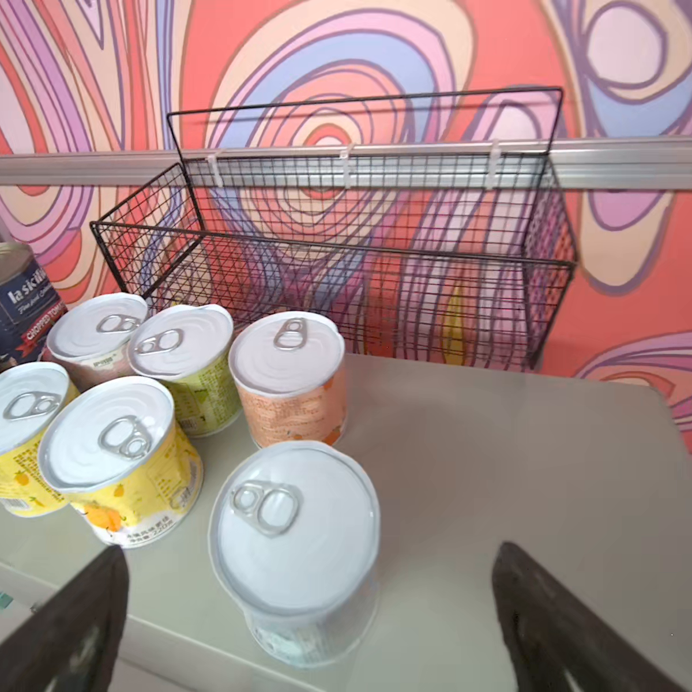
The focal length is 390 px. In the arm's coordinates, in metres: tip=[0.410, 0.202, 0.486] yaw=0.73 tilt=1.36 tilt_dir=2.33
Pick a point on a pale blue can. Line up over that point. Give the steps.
Pale blue can: pixel (293, 540)
Going straight down, the gripper lands: below the image
Error right in the image ≈ -0.011 m
Error up in the image ≈ 0.038 m
Image right, in the arm's axes = (cos(yaw), sin(yaw)) = (cos(0.73), sin(0.73)) = (0.745, 0.667)
Image up, in the arm's axes = (-sin(yaw), cos(yaw)) = (-0.667, 0.745)
Move = error right · image right + error up · image up = -0.011 · (0.745, 0.667) + 0.038 · (-0.667, 0.745) = (-0.034, 0.021) m
Goal = tip + move = (0.410, 0.202) + (-0.034, 0.021) = (0.376, 0.223) m
Distance to move = √((-0.034)² + 0.021²) = 0.040 m
Lined up before the move (within 0.02 m)? 0.040 ≥ 0.02, so no
